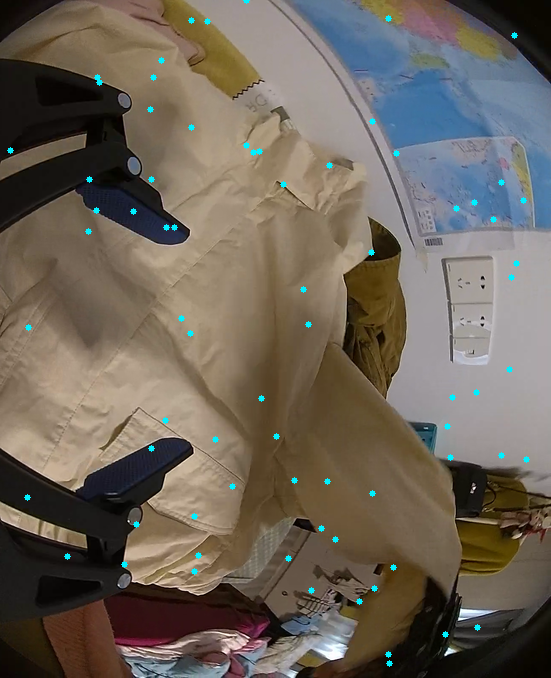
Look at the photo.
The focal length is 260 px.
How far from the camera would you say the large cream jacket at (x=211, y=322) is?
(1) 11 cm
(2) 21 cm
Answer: 2
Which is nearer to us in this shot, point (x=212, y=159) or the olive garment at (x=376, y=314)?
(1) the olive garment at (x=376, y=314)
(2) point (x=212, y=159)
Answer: 2
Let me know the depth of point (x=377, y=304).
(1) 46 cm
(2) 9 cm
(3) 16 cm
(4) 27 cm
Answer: 4
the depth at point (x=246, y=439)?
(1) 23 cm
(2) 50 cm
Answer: 1
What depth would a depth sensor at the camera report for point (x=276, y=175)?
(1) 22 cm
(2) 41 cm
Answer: 1
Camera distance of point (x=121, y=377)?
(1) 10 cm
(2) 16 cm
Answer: 2
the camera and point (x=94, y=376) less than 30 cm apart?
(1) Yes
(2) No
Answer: 1
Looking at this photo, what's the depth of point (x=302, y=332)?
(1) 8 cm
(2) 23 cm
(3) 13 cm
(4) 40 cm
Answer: 2
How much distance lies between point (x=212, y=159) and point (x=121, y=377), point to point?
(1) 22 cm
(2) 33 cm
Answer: 1
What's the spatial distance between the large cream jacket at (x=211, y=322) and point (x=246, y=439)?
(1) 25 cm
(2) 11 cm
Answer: 2
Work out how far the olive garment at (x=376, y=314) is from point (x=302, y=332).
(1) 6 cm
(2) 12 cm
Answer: 2
